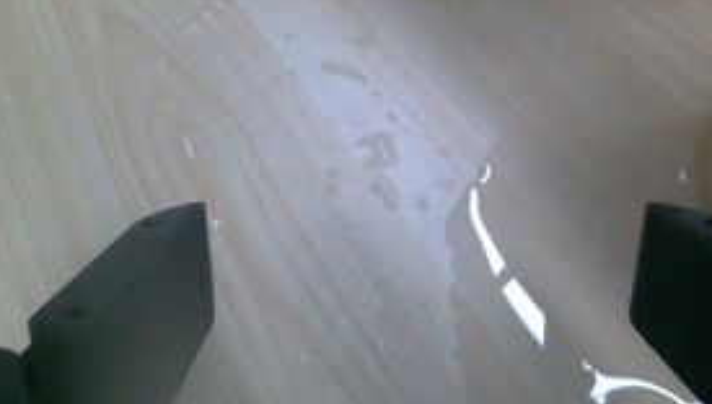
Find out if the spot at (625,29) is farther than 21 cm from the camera no
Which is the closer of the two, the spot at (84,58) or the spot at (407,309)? the spot at (407,309)
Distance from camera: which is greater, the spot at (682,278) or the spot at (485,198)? the spot at (485,198)
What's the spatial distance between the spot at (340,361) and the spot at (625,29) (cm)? 12.3 cm
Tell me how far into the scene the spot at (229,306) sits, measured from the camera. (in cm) 13.5 cm
